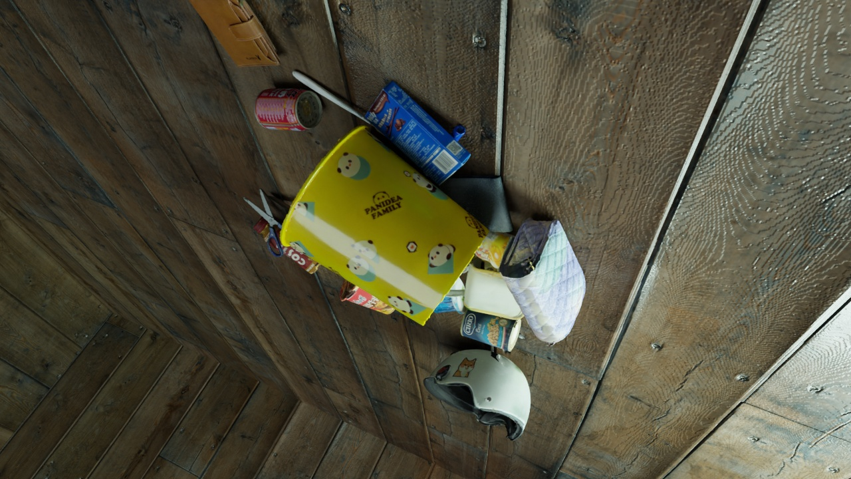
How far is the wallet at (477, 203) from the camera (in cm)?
98.8
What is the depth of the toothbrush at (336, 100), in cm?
95.4
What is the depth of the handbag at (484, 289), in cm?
112.8
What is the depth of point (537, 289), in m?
0.954
